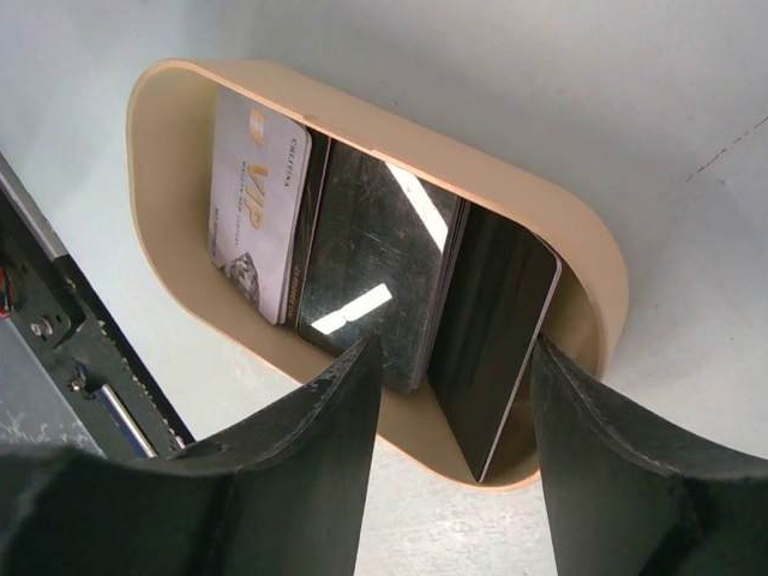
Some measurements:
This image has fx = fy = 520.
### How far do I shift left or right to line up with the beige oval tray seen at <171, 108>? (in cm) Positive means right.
-10.7

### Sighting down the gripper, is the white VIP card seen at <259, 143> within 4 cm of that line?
no

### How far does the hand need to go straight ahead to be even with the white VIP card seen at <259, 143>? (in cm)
7.4

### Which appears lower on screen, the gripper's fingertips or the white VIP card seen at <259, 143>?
the gripper's fingertips

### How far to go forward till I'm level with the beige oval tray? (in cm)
9.3

